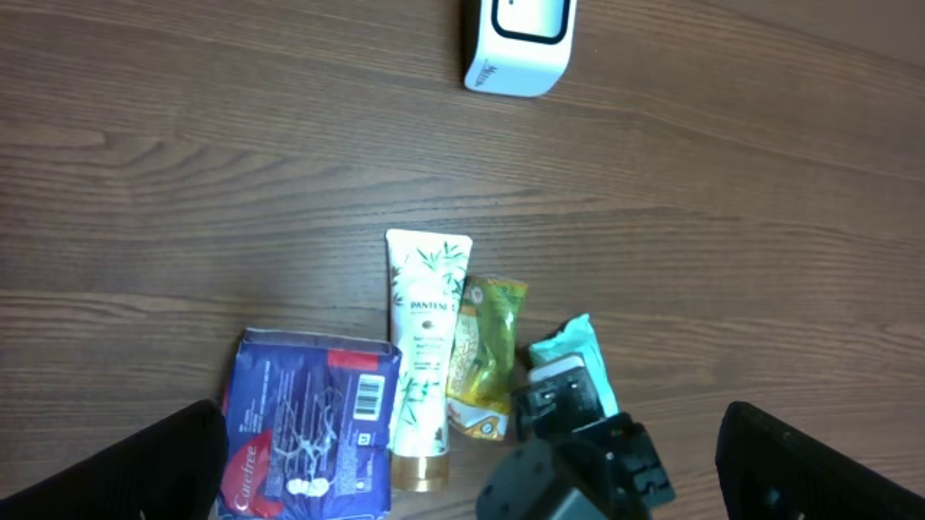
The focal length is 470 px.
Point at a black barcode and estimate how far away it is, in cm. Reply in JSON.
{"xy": [370, 387], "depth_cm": 35.1}
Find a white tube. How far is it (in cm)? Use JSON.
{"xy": [428, 254], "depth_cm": 41.2}
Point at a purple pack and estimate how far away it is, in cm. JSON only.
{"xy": [310, 396], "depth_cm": 33.5}
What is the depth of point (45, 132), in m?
0.347
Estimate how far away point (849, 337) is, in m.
0.587
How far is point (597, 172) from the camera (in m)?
0.492
